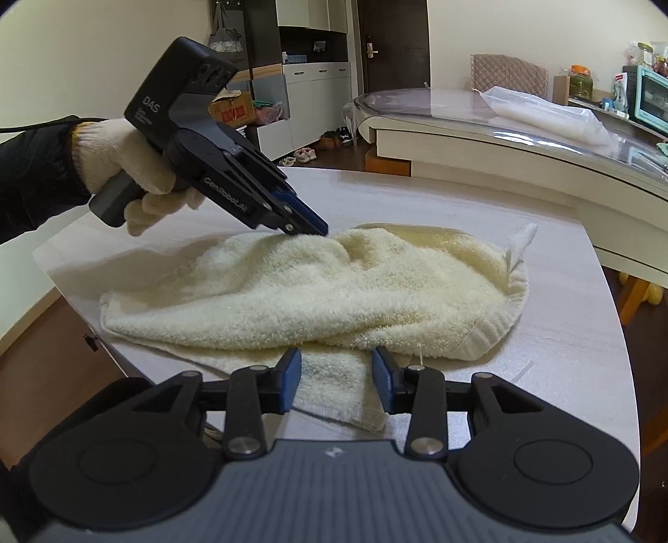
Prompt: camera distance: the surface at 161,394 less than the surface at 548,86? Format: JSON
Response: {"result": true}

Prompt: What distance separates the surface at 213,233 from the camera, in mm? Format: JSON
Response: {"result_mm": 319}

Prompt: Which is more close to camera, the surface at 478,82 or the surface at 573,291? Format: JSON
Response: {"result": "surface at 573,291"}

Prompt: Which is further into the scene, the surface at 246,118 or the surface at 203,85? Format: JSON
Response: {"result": "surface at 246,118"}

